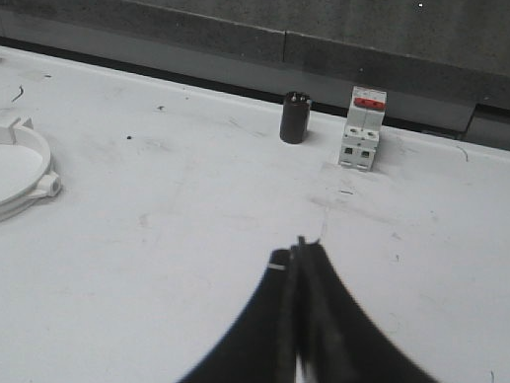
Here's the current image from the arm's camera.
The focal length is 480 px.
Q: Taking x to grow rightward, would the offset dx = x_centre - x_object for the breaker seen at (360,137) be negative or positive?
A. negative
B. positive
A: A
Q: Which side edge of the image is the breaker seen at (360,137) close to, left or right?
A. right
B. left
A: A
